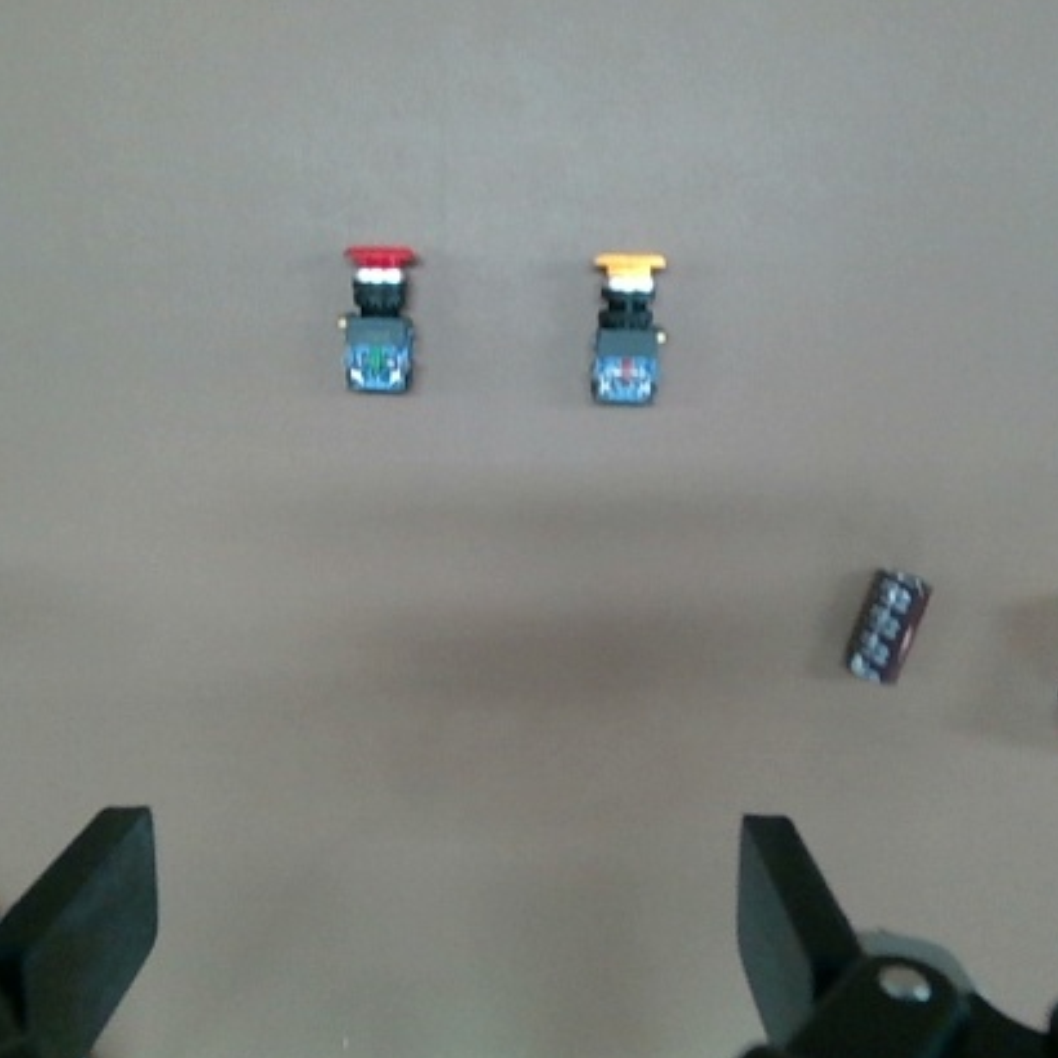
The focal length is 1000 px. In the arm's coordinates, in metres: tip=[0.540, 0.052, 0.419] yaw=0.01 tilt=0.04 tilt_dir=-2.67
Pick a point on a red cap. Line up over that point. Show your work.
Red cap: pixel (370, 254)
Where the gripper would land: (521, 482)
Gap right in the picture ≈ -0.079 m
Gap up in the picture ≈ 0.130 m
Picture right, in the arm's axes = (cos(yaw), sin(yaw)) = (cos(0.01), sin(0.01)) = (1.000, 0.010)
Picture up, in the arm's axes = (-sin(yaw), cos(yaw)) = (-0.010, 1.000)
Move = gap right × picture right + gap up × picture up = -0.079 × (1.000, 0.010) + 0.130 × (-0.010, 1.000) = (-0.080, 0.129) m
New position = tip + move = (0.540, 0.052) + (-0.080, 0.129) = (0.460, 0.181) m
Distance to move = √((-0.080)² + 0.129²) = 0.152 m
Lined up to begin with (within 0.02 m)? 0.152 ≥ 0.02, so no
